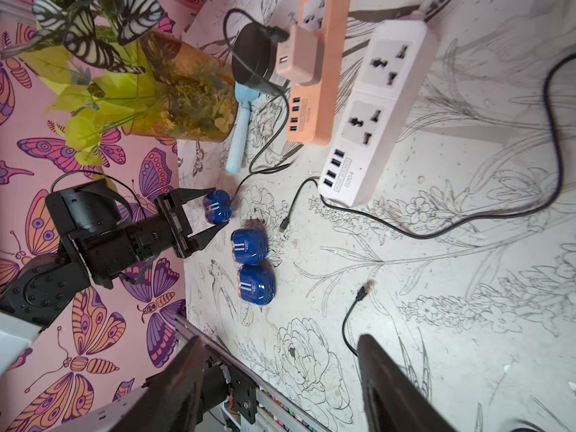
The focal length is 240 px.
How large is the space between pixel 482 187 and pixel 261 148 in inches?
11.52

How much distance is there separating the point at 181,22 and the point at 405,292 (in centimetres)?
75.8

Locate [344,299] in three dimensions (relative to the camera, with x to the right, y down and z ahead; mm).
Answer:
(67, 93, 296)

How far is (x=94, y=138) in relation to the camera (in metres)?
0.333

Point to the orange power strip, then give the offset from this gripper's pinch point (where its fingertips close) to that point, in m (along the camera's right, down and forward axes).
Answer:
(314, 93), offset (0.032, -0.178, 0.177)

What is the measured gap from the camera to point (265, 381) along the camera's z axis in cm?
42.3

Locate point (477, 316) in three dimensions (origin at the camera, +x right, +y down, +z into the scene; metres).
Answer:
(0.153, 0.076, 0.204)

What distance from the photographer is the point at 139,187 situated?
0.691 m

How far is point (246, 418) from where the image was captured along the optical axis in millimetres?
457

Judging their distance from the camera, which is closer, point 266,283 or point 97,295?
point 266,283

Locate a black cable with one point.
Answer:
(287, 113)

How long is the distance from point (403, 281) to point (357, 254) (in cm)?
5.3

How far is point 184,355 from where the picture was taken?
0.082 metres

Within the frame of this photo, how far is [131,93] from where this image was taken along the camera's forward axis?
342 millimetres

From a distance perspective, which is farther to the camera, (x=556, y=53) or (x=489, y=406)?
(x=489, y=406)

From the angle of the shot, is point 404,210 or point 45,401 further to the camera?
point 45,401

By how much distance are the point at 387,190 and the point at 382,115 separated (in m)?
0.070

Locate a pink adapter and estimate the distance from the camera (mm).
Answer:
(300, 55), 237 mm

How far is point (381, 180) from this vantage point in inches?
10.03

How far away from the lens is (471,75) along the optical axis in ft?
0.646
